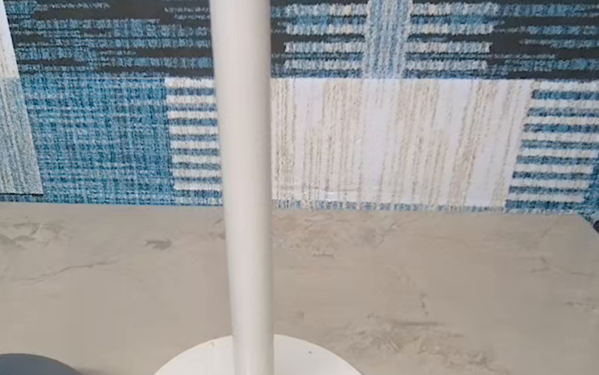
depth of pixel [353, 157]: 510 mm.
measured distance pixel [564, 249] to pixel [389, 134]: 175 mm.
lens-to-pixel [389, 134] distance: 500 mm.
greater camera distance (pixel [130, 370], pixel [43, 147]): Pixel [43, 147].
pixel [66, 259] depth estimate: 397 mm.
